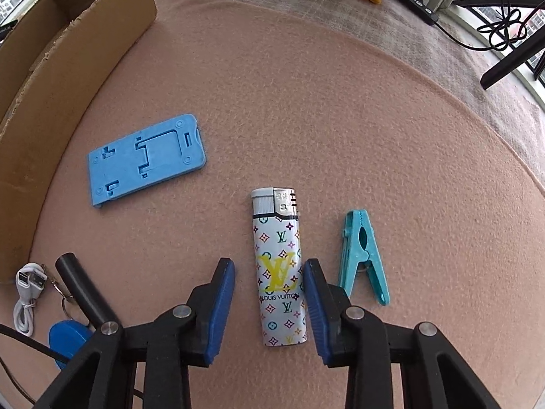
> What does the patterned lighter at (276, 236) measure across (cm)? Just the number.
2.3
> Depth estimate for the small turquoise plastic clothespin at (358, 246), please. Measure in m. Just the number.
0.120
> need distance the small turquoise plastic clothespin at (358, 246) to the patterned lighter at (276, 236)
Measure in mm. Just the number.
43
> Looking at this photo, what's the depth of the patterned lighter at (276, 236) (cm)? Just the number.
12.1
